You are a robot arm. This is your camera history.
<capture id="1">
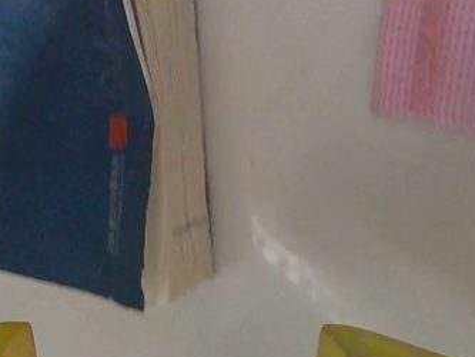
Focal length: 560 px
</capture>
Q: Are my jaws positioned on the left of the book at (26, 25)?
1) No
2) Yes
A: 1
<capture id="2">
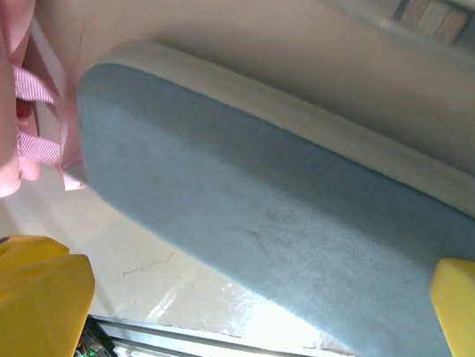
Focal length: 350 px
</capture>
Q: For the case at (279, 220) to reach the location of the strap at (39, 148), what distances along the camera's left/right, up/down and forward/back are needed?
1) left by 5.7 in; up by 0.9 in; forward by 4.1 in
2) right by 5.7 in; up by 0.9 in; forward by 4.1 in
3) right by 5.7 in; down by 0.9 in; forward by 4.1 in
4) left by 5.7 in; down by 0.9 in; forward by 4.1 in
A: 1
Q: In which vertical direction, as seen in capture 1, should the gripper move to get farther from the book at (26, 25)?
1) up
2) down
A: 2
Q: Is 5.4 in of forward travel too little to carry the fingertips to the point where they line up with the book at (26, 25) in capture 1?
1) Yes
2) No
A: 2
